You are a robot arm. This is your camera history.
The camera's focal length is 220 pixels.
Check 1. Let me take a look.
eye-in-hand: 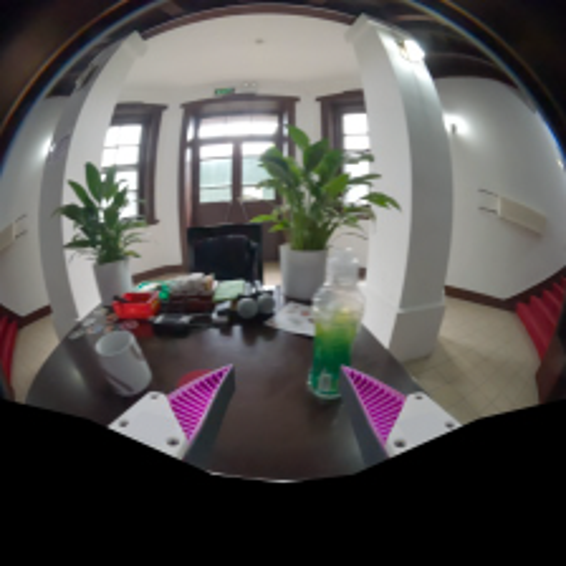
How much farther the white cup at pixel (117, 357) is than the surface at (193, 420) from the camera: 18 cm.
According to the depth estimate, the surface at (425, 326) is 122 cm from the camera.
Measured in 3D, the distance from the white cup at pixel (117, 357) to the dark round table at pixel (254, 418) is 24 cm.
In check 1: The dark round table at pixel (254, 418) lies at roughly 28 cm from the camera.
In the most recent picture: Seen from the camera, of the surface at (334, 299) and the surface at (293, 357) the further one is the surface at (293, 357).
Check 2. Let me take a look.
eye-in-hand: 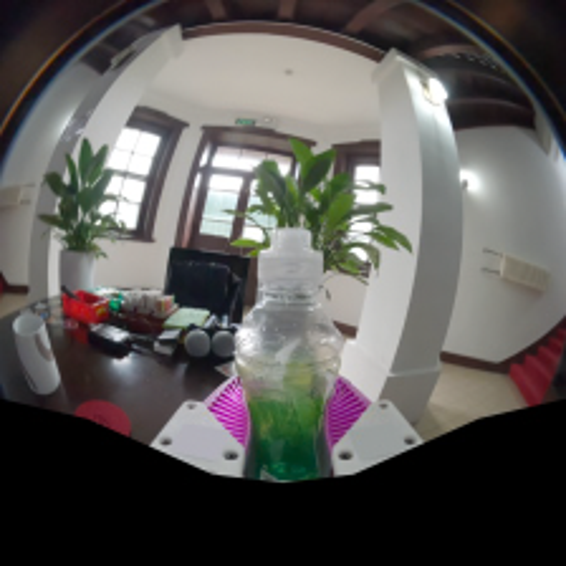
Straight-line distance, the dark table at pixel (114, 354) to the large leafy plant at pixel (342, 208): 57 cm.
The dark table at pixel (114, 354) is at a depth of 31 cm.
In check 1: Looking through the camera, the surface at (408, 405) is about 8 cm away.
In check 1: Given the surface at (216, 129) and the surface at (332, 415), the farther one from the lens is the surface at (216, 129).
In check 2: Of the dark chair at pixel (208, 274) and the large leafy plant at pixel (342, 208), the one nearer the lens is the large leafy plant.
